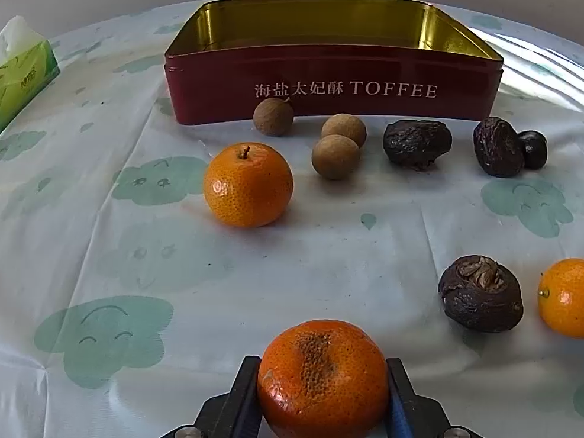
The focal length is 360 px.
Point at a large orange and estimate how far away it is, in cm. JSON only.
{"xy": [323, 374], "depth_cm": 9.7}
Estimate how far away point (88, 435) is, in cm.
10.8
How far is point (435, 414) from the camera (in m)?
0.085
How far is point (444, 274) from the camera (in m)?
0.145
